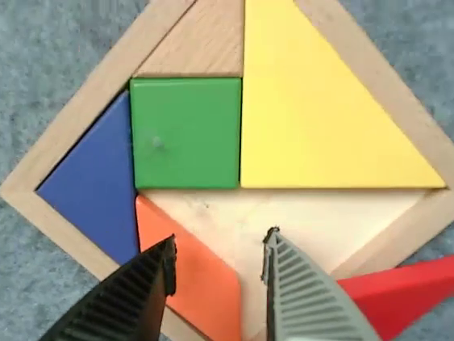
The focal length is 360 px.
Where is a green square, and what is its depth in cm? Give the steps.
Position in the image: (186, 132)
Opposite edges: (185, 77), (185, 188)
Size in pixels = 188 - 77 = 111 px
Actual size ~ 3.5 cm
Depth = focal length * actual size / size in pixels = 360 * 3.5 / 111 = 11.4 cm
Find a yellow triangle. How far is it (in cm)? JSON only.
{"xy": [317, 113], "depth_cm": 11.5}
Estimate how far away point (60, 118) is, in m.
0.12
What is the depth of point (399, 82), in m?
0.11
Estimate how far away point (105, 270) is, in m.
0.13
